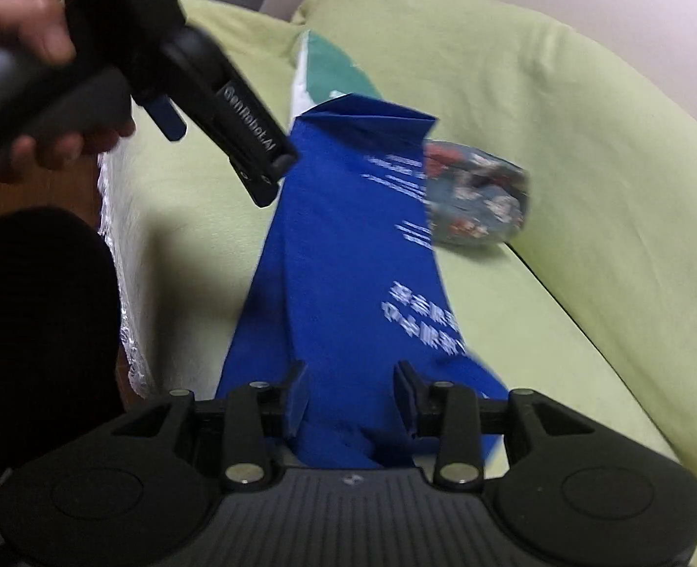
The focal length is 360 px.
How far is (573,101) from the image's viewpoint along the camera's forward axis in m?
0.422

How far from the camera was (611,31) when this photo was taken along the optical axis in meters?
0.491

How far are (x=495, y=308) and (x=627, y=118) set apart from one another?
34.0 cm

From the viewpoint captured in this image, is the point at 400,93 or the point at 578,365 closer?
the point at 578,365

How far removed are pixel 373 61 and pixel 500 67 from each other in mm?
281

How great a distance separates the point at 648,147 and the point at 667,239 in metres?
0.128

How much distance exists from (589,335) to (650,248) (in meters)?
0.158

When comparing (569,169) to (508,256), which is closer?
(569,169)

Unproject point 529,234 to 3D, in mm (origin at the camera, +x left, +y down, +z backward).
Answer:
(-273, -73, -507)

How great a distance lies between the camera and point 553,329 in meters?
0.445

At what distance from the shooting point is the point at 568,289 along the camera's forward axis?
0.469 meters

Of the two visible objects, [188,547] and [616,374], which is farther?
[616,374]

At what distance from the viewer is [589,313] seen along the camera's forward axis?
44.8 cm

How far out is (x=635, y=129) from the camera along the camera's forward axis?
1.183ft

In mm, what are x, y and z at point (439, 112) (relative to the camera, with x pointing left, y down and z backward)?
(-160, -302, -592)

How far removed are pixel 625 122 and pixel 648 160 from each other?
0.063 m

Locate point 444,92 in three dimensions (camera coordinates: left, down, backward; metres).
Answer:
(-0.170, -0.340, -0.580)

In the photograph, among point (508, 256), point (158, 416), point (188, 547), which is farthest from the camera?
point (508, 256)

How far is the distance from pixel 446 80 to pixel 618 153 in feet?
1.079

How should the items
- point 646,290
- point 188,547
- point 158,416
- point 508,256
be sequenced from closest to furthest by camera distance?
point 188,547 → point 158,416 → point 646,290 → point 508,256

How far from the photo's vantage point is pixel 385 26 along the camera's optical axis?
2.109 feet

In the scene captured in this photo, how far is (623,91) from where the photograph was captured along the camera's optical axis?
1.189 ft

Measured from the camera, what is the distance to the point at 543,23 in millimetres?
435
